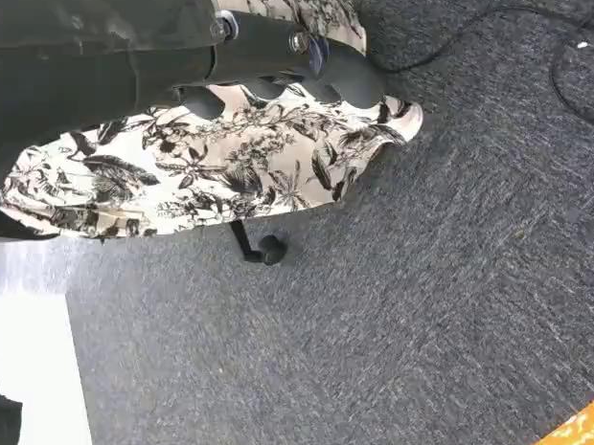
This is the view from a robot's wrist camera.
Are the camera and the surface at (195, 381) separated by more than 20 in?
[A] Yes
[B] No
A
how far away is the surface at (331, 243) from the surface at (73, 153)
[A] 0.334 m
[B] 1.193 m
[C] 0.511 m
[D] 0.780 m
A
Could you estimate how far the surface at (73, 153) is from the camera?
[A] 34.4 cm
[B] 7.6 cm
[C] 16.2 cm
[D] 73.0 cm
A
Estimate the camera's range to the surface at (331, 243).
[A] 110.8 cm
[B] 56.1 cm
B
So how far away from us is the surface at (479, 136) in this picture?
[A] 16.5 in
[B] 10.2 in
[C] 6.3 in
A
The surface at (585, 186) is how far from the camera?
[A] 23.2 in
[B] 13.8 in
B
